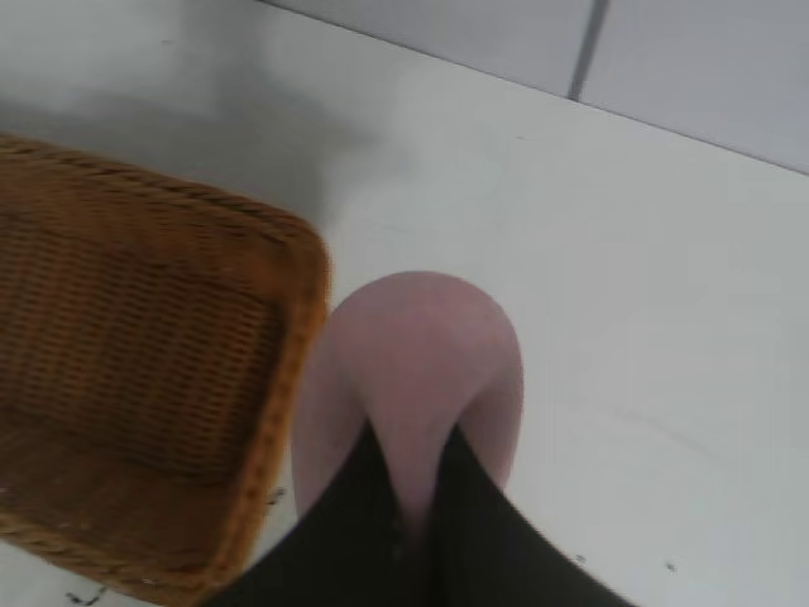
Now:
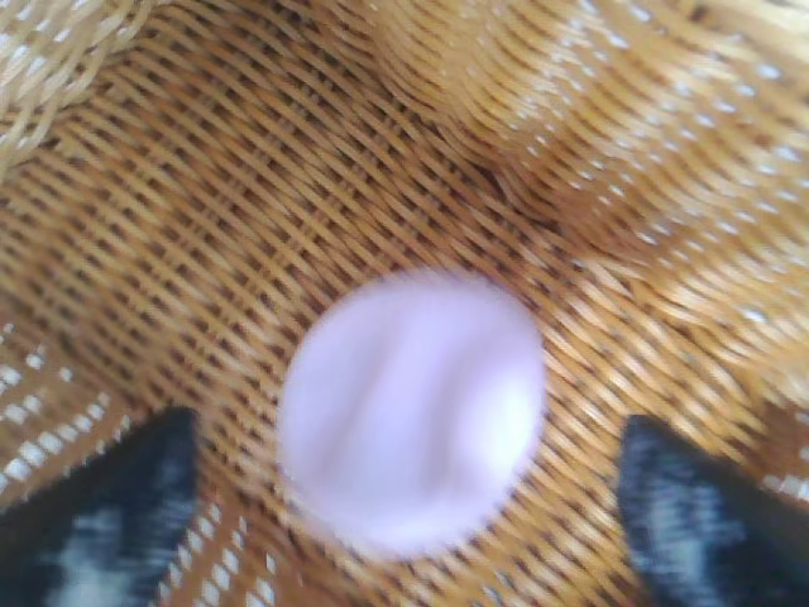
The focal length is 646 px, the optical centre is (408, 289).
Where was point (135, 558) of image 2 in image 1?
on the gripper
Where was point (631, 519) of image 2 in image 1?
on the gripper
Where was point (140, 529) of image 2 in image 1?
on the gripper
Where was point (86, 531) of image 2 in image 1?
on the gripper
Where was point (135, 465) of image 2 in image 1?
on the gripper
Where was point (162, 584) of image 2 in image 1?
on the gripper
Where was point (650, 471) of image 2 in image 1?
on the gripper
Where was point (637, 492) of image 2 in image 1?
on the gripper
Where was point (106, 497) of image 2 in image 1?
on the gripper
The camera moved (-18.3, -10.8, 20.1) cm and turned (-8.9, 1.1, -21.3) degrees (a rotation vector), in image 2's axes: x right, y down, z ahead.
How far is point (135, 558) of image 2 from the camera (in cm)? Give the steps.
Match in image 1: it moves with the camera, so can't triangulate
Depth by eye ≈ 9.5 cm
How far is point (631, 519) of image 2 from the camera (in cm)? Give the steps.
Match in image 1: it moves with the camera, so can't triangulate
Depth by eye ≈ 11.4 cm
